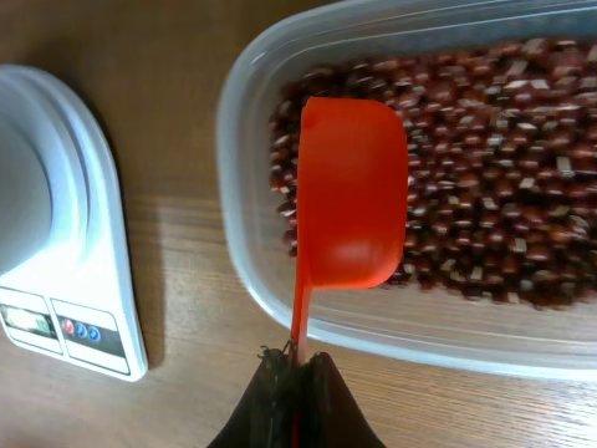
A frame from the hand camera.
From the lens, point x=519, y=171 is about 14.4 cm away.
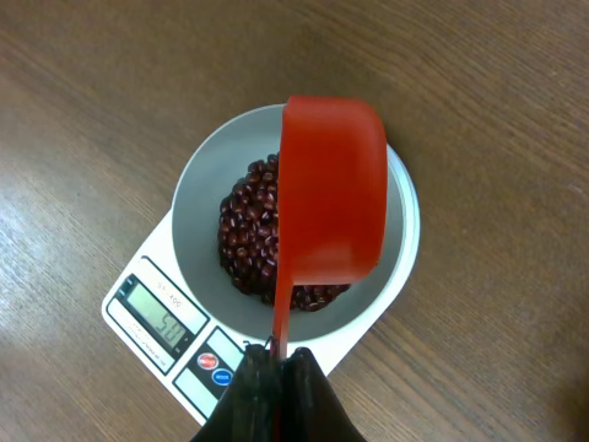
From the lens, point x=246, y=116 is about 20.6 cm away.
